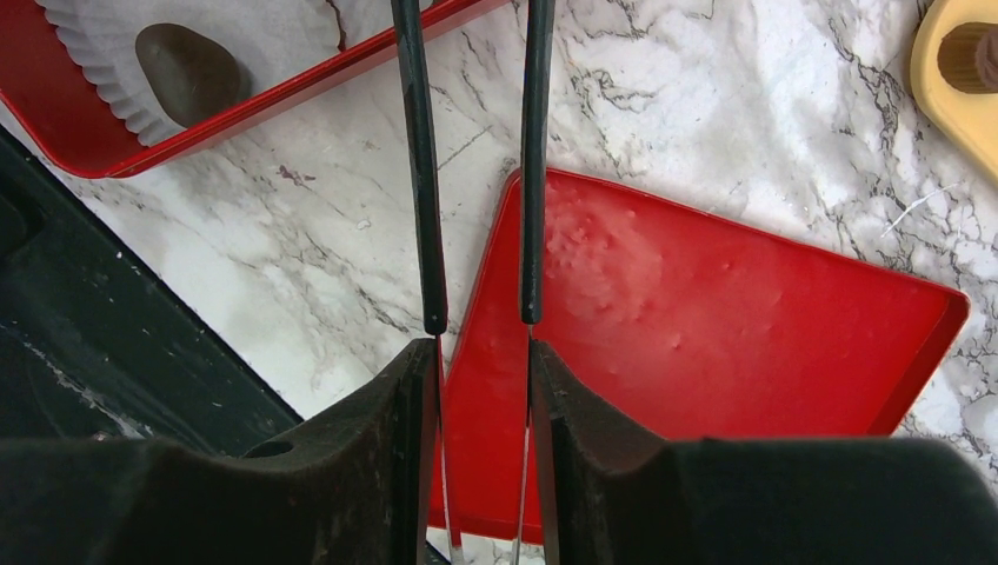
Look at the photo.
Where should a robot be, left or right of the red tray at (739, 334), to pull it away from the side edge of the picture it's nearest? Left.
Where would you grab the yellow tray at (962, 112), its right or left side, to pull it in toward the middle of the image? Left.
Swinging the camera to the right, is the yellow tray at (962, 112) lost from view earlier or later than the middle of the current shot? Later.
